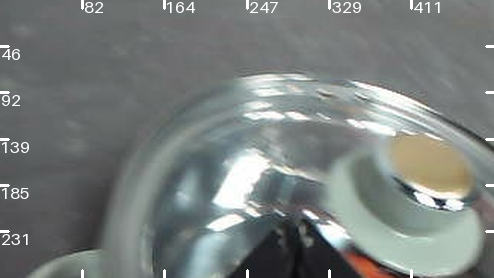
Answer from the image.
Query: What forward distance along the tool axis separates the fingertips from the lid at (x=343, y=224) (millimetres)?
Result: 128
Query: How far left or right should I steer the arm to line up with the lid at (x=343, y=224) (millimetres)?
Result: right by 20
